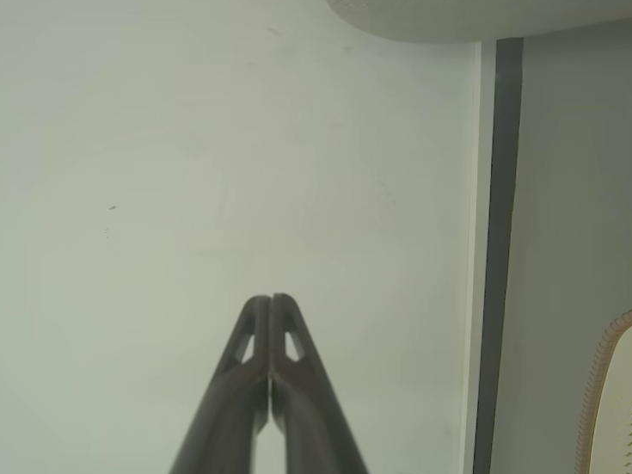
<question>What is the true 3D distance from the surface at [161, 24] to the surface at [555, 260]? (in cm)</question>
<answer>~58.6 cm</answer>
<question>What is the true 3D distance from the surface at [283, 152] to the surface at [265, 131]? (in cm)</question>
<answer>~3.6 cm</answer>
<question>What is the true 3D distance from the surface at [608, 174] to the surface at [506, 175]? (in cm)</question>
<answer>~16.8 cm</answer>
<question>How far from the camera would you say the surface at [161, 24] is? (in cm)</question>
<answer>~51.0 cm</answer>
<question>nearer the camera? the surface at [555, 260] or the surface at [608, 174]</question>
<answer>The surface at [608, 174]</answer>
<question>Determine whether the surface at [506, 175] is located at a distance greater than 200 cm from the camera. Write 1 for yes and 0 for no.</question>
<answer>0</answer>
